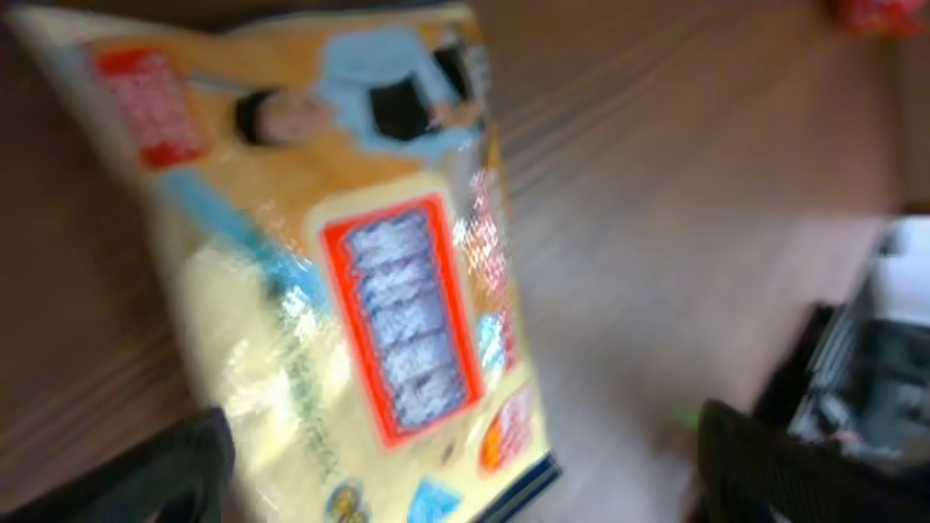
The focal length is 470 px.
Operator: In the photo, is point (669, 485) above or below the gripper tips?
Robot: below
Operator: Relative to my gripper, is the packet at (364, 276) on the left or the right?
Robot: left
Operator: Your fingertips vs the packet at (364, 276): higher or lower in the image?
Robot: lower
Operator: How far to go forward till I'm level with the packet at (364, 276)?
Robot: 6.5 centimetres
